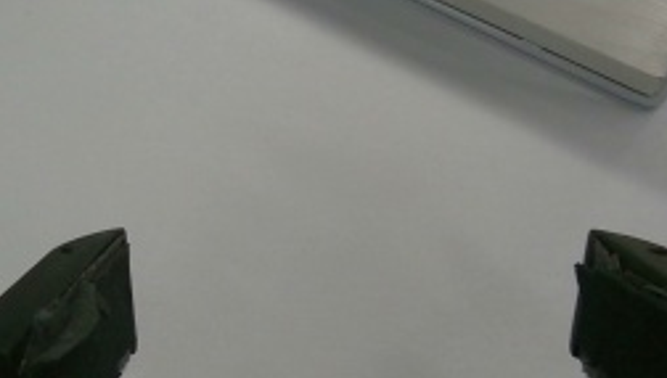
1. Which is closer to the camera if you compare the point at (170, 220) and the point at (663, 96)? Tell me briefly.
Looks like the point at (170, 220).
2. How far is the point at (340, 144) from me, looking through this camera? [cm] Tell me briefly.
It's roughly 23.6 cm from the lens.
3. distance from the point at (641, 75) to the point at (340, 144)? [cm] Tell me briefly.
~13.1 cm
4. Find the distance between the point at (639, 278) and the camera. [cm] Tell me briefly.
It's about 8.3 cm away.
5. distance from camera to the point at (374, 25)? [cm] Tell me briefly.
About 28.3 cm from the camera.
6. Along the viewing direction, how far away is the point at (641, 75)? [cm] Tell me briefly.
Maybe 25.2 cm.
